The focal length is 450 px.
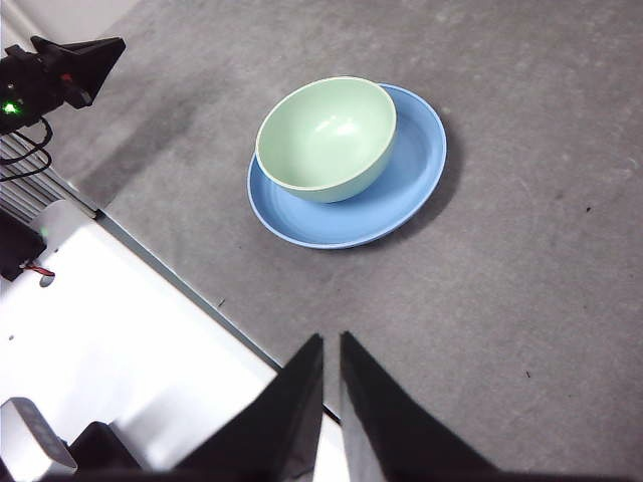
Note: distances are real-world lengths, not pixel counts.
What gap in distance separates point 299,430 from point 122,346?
0.403 meters

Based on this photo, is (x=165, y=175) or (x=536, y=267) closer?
(x=536, y=267)

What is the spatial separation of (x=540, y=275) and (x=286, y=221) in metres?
0.227

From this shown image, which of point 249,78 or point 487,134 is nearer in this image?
point 487,134

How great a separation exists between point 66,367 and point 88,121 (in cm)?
35.9

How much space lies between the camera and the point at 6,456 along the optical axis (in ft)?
0.866

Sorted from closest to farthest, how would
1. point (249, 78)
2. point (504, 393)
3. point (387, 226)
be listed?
point (504, 393) < point (387, 226) < point (249, 78)

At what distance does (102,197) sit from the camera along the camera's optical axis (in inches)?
21.53

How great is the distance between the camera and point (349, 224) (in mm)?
421

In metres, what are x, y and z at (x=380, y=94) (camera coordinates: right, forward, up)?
(0.047, 0.421, 0.135)

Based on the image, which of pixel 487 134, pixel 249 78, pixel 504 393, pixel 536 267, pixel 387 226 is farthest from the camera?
pixel 249 78

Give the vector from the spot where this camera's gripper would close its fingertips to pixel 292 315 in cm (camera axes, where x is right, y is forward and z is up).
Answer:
(-3.3, 27.6, -3.8)

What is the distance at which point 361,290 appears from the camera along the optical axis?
0.392m

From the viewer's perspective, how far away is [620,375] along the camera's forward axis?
309 mm

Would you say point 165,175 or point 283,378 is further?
point 165,175

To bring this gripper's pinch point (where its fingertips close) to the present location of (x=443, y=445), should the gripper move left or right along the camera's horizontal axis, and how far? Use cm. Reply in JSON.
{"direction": "right", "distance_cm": 1.7}

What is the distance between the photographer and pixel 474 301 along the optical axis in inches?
14.16

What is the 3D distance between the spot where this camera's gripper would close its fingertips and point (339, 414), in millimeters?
248

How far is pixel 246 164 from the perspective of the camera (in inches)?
20.03

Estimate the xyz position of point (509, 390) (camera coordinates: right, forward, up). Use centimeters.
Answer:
(12.8, 32.3, -10.7)

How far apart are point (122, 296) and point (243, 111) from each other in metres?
0.256

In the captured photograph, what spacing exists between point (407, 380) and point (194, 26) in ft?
1.971

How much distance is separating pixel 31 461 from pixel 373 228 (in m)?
0.294

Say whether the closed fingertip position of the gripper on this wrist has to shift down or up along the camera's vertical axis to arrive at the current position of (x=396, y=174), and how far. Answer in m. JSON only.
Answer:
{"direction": "up", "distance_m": 0.093}

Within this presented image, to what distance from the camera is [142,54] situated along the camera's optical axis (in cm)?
68.1

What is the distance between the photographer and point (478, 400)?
32.6 centimetres

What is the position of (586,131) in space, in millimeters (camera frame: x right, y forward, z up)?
(229, 407, 97)
